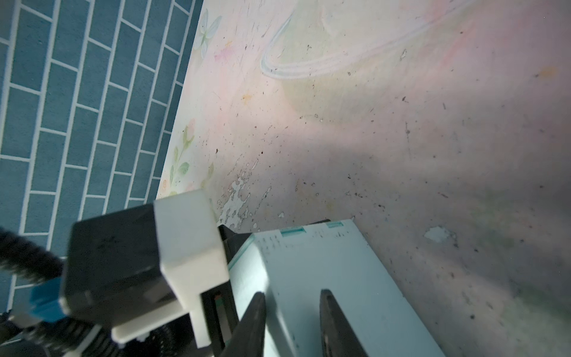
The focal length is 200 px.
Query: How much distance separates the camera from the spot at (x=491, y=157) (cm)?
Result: ~12.7 cm
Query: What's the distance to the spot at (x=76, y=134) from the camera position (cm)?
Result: ~43.7 cm
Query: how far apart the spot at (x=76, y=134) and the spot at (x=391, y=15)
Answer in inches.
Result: ~24.1 in
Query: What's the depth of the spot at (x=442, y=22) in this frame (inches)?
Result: ~6.0 in
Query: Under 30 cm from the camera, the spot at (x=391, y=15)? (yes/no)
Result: yes
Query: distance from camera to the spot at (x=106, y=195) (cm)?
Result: ~50.5 cm
